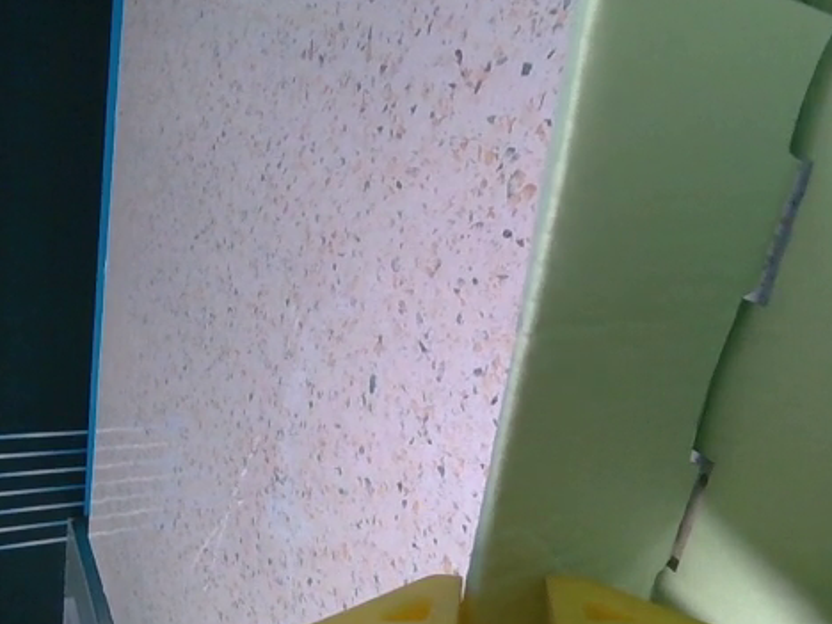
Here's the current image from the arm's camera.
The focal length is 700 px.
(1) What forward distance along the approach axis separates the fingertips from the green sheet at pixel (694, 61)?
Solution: 0.4 inches
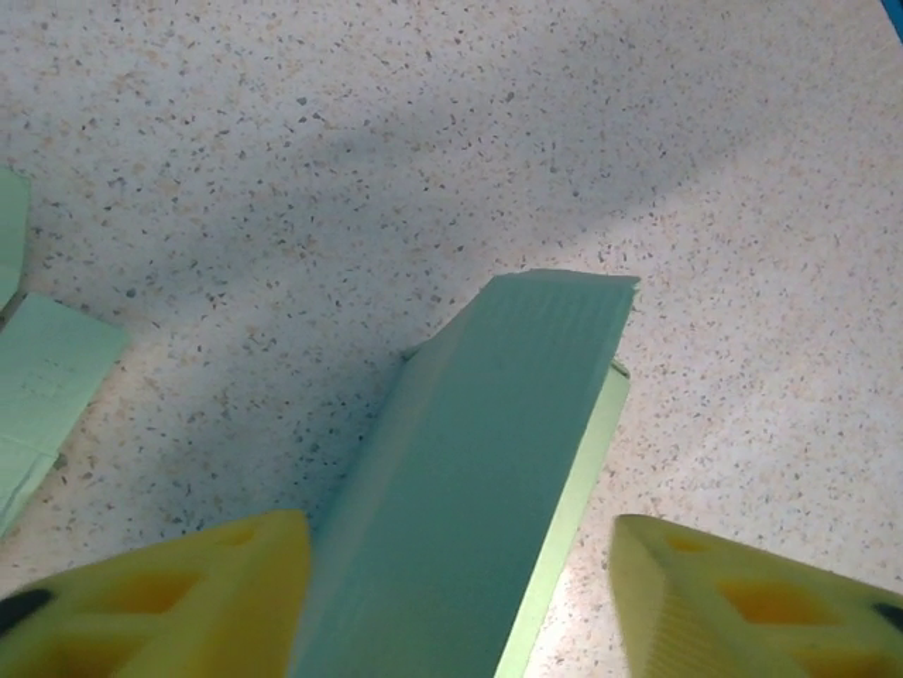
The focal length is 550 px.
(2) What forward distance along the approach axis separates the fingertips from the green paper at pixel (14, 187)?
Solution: 5.0 inches
